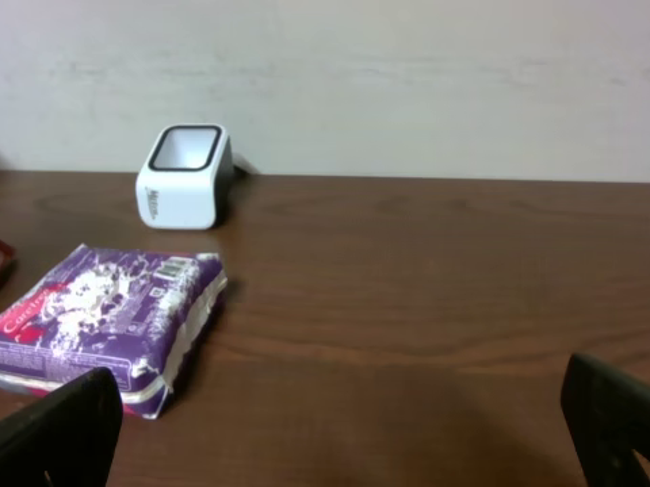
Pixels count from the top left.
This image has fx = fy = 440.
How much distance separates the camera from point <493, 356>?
around 31.8 cm
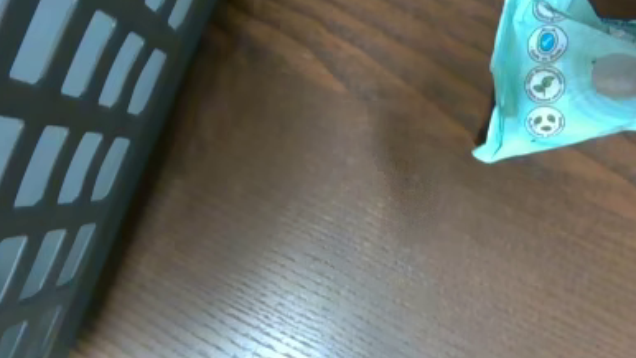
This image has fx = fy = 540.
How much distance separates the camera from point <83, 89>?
around 16.6 cm
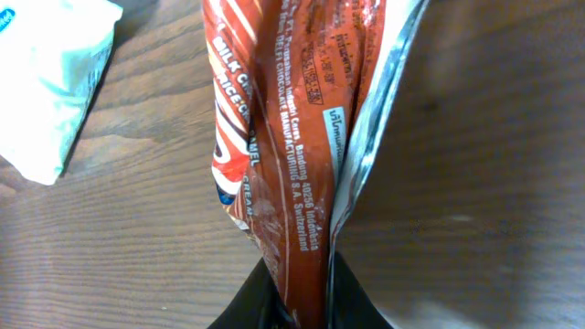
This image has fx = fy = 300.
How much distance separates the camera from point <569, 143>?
around 7.7 cm
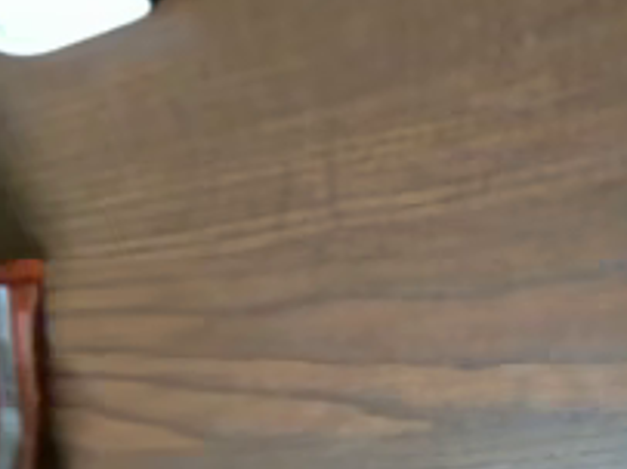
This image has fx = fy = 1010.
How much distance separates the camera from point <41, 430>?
around 47.3 cm
